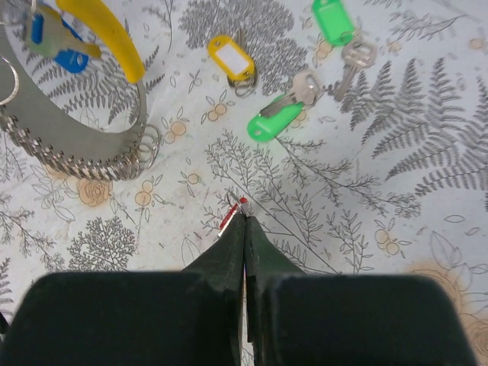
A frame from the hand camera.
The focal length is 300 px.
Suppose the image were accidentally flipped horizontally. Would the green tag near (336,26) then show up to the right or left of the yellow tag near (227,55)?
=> left
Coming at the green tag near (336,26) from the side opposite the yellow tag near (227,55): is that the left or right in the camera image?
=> right
